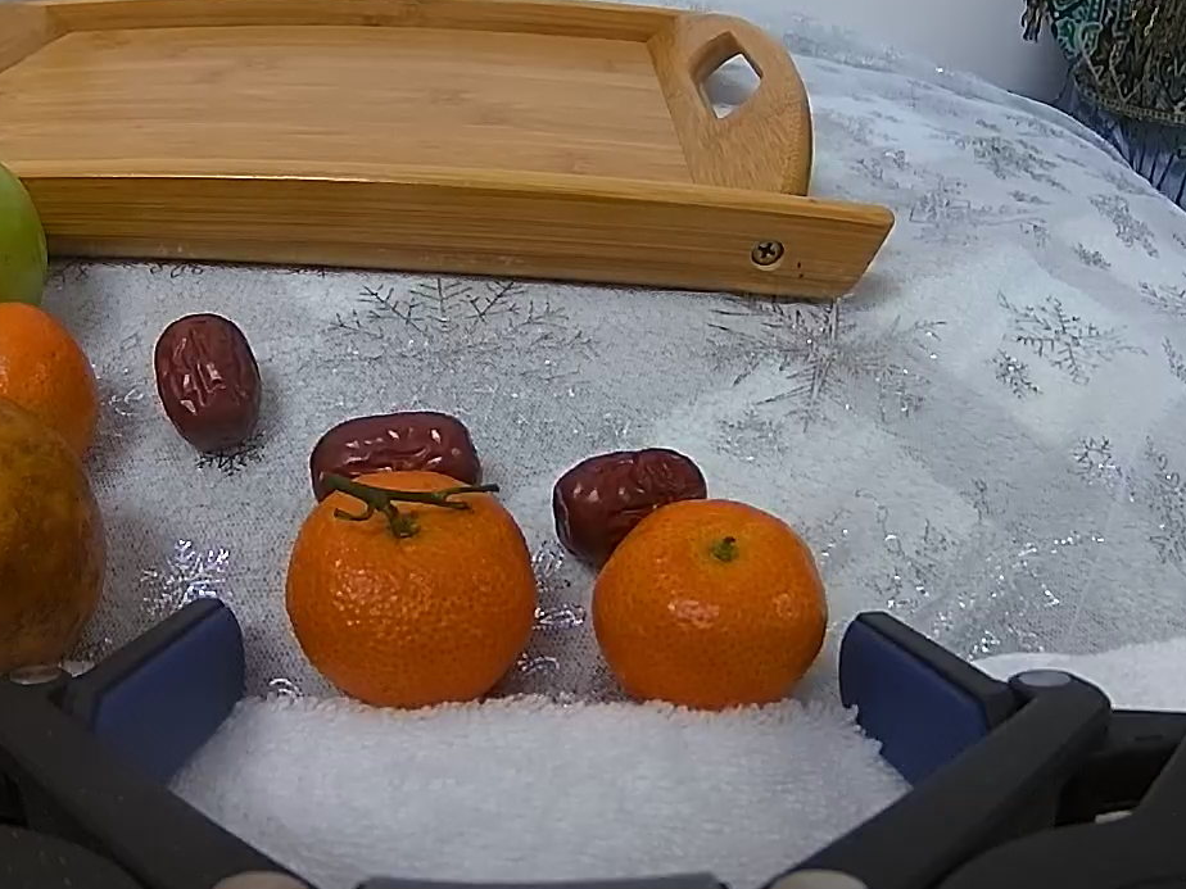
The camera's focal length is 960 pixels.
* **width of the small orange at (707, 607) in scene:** 4 cm.
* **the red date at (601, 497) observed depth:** 17 cm.
